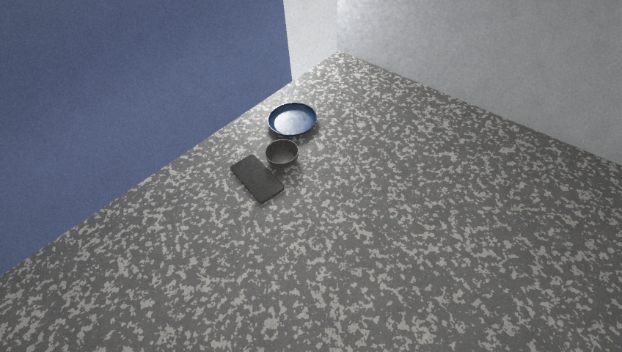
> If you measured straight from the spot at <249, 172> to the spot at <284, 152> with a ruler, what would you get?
~111 mm
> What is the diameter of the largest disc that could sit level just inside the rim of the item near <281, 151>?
~82 mm
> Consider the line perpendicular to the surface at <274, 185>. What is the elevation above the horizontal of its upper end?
~90 deg
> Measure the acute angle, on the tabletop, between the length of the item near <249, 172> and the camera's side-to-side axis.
~51 deg
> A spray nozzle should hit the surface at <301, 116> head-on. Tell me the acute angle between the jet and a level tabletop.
~90 deg
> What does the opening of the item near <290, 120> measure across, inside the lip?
~136 mm
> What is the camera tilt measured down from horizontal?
~51 deg
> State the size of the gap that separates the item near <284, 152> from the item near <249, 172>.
~13 mm
